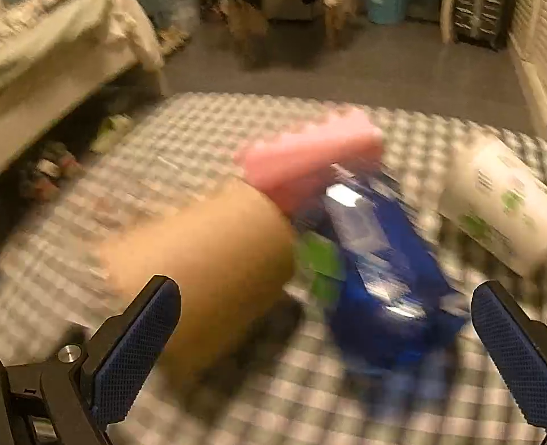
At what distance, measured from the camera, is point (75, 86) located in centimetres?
110.2

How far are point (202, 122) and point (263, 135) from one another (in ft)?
0.26

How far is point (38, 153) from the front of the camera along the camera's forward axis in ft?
3.70

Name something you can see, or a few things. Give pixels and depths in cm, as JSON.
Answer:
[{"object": "blue bottle", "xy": [378, 281], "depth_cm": 13.8}, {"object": "white printed paper cup", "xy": [504, 211], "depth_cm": 16.4}]

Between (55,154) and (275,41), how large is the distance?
139.1 centimetres

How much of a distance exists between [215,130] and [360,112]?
6.82 inches

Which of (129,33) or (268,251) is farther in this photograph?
(129,33)

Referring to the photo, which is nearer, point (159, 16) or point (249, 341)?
point (249, 341)

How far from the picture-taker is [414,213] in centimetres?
23.7

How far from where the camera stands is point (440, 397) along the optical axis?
0.15 meters

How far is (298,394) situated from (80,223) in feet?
0.77

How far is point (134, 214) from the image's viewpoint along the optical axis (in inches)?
11.03

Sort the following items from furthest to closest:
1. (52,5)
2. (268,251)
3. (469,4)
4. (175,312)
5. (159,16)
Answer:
1. (159,16)
2. (469,4)
3. (52,5)
4. (268,251)
5. (175,312)

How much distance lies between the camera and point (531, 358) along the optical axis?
0.06 metres

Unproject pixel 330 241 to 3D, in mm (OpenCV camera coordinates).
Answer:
(26, 9, 161)

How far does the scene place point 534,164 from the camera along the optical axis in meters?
0.24

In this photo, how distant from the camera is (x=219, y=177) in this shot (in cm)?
29.7

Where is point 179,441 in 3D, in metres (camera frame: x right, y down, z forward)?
(-0.054, 0.117, 0.157)
